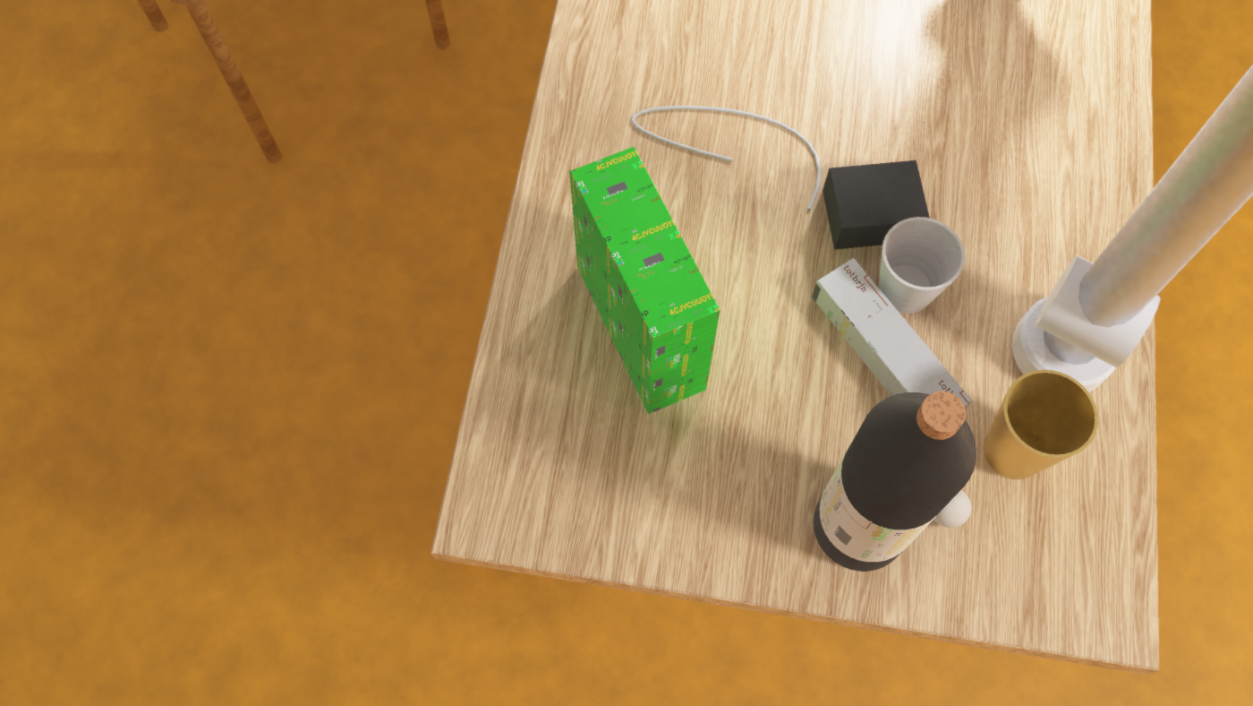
What's the extra depth of the cup at x=919, y=262 beyond the point at x=617, y=229? Answer in a sentence.
The difference in camera distance, the cup at x=919, y=262 minus the point at x=617, y=229, is 182 millimetres.
How far away does the box at x=872, y=201 sit from the point where this was shot? Answer in a sentence.
The box at x=872, y=201 appears at a camera distance of 1173 millimetres.
Find the depth of the point at x=1154, y=612. Answer in a sentence.
The scene depth at the point at x=1154, y=612 is 1061 millimetres.
Of the point at x=1071, y=368 and the point at x=1247, y=150, which one is farther from the camera? Answer in a sentence.
Between the point at x=1247, y=150 and the point at x=1071, y=368, the one lying at greater depth is the point at x=1071, y=368.
